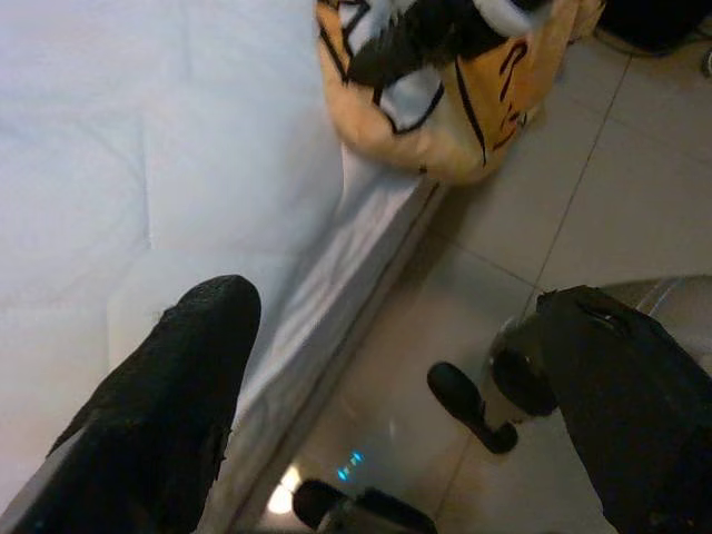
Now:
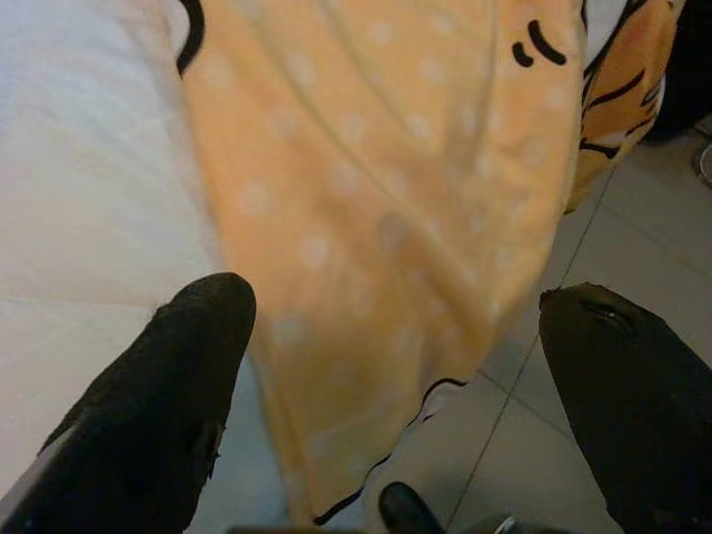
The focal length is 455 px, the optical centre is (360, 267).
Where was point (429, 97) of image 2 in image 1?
out of view
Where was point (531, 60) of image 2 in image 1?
out of view
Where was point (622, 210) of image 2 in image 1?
[632, 120]
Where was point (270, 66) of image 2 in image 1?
out of view
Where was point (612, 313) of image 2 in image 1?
on the gripper
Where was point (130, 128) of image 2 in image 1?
out of view
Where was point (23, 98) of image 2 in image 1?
out of view
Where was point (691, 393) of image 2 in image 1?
on the gripper
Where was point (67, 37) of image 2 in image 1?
out of view
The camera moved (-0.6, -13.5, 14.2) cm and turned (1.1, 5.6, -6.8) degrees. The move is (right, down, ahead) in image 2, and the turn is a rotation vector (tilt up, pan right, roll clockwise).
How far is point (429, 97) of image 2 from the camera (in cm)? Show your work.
In image 1: out of view, so can't triangulate
Estimated depth ~ 16.7 cm
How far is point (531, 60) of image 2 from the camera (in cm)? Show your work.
In image 1: out of view, so can't triangulate
Estimated depth ~ 19.4 cm
